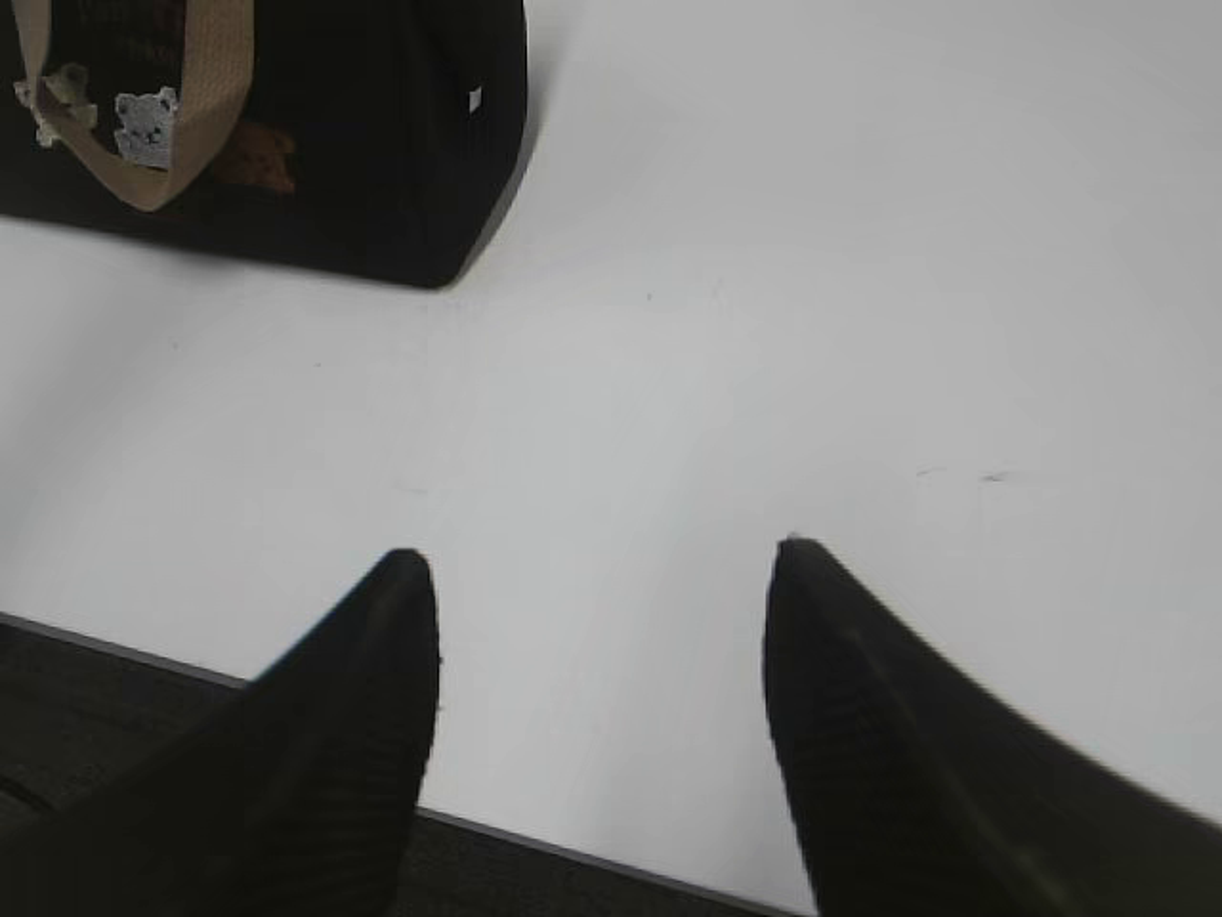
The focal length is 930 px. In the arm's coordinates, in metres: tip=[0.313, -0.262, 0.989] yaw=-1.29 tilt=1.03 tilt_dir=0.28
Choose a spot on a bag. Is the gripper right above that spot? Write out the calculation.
Bag: pixel (342, 134)
Where the gripper would land: (595, 893)
Error right in the image ≈ -0.099 m
Error up in the image ≈ 0.257 m
Image right, in the arm's axes = (cos(yaw), sin(yaw)) = (cos(-1.29), sin(-1.29)) = (0.277, -0.961)
Image up, in the arm's axes = (-sin(yaw), cos(yaw)) = (0.961, 0.277)
Move = error right × image right + error up × image up = -0.099 × (0.277, -0.961) + 0.257 × (0.961, 0.277) = (0.220, 0.166) m
New position = tip + move = (0.313, -0.262) + (0.220, 0.166) = (0.533, -0.096) m
Length of the move = √(0.220² + 0.166²) = 0.276 m
Lined up (within 0.02 m)? 0.276 ≥ 0.02, so no
